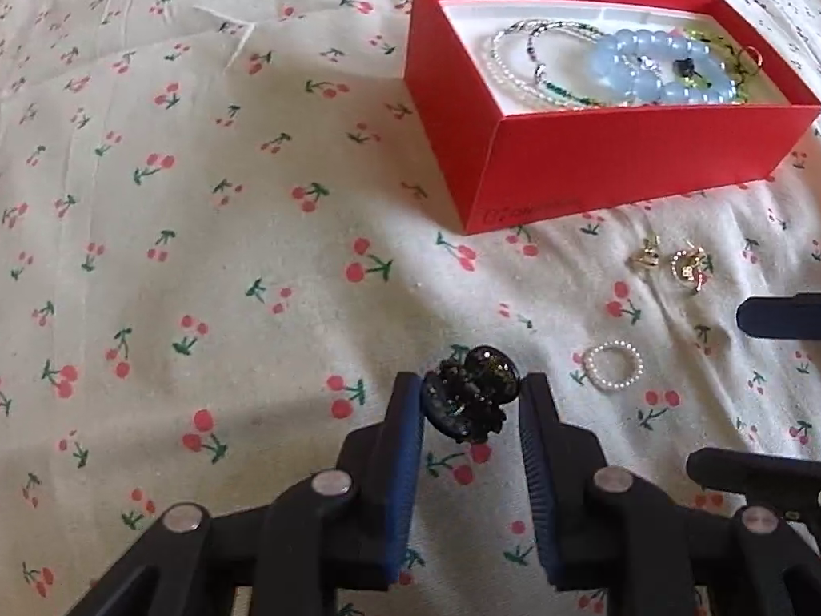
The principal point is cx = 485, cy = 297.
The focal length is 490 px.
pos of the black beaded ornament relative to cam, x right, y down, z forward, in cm (0.0, 3.1, 11.7)
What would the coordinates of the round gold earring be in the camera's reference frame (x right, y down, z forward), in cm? (9.0, 0.1, 18.9)
